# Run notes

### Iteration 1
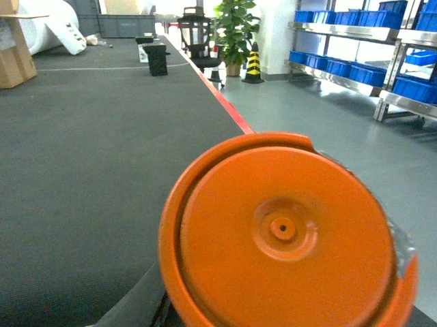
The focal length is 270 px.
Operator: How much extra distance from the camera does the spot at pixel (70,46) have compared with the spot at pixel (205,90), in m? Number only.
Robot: 0.695

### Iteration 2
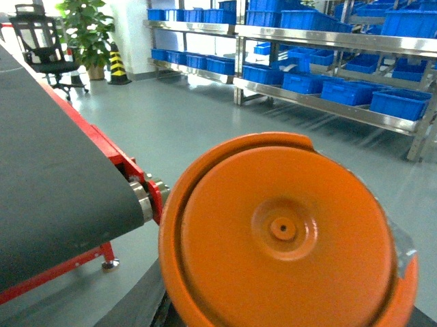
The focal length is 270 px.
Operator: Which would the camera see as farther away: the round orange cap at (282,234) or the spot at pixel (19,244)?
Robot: spot at pixel (19,244)
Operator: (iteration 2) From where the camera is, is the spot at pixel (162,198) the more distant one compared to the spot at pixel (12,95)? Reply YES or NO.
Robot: NO
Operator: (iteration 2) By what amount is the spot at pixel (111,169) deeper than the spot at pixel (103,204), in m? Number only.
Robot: 0.075
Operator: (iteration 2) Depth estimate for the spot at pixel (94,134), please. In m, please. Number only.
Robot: 0.720
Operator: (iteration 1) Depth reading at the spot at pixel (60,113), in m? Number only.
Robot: 0.853
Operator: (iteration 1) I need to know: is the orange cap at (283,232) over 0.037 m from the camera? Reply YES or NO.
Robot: YES
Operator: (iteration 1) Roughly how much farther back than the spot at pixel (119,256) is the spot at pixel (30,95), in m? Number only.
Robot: 0.645
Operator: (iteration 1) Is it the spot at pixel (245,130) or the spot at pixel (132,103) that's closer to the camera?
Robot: spot at pixel (245,130)
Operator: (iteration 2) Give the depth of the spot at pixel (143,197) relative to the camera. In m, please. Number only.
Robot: 0.516
